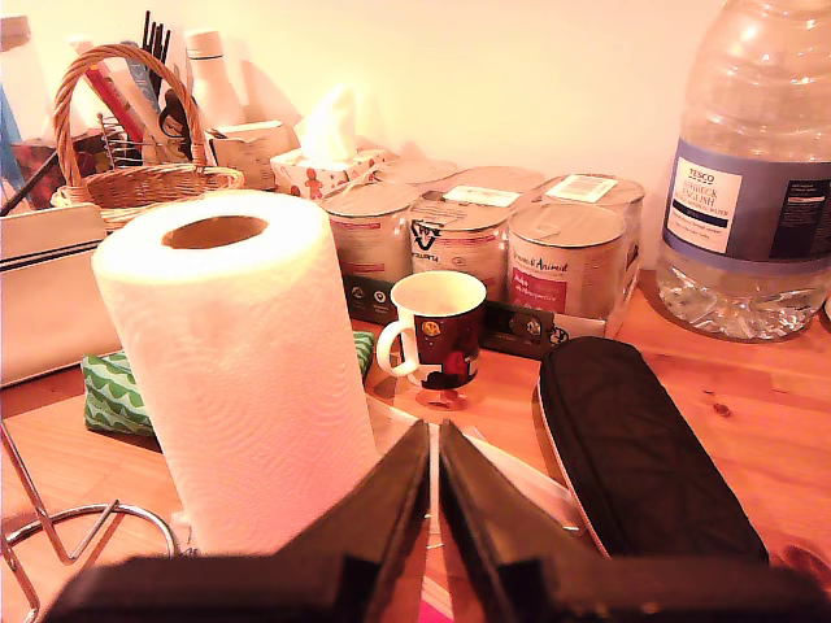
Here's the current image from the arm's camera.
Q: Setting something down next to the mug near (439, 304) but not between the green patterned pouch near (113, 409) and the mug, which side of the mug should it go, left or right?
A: Right.
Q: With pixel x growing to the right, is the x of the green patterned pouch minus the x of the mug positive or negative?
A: Negative.
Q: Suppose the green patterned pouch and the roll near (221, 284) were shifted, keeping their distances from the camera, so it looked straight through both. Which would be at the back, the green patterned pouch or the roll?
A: The green patterned pouch.
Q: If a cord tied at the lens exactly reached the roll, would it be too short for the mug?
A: Yes.
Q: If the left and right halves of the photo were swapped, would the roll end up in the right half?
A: Yes.
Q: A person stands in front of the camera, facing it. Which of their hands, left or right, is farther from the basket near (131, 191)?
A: Left.
